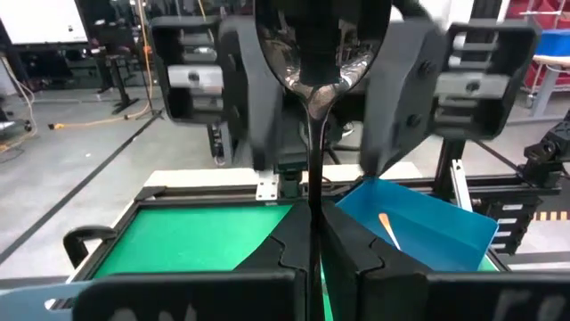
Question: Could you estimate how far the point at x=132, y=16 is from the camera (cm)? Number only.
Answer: 398.6

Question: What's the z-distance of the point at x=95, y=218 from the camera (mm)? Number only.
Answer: 1937

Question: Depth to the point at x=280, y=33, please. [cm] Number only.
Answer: 9.5

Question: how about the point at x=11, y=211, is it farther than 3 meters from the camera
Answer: nope

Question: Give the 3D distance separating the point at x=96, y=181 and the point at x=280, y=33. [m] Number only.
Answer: 2.775

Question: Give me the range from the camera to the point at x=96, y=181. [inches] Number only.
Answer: 93.2

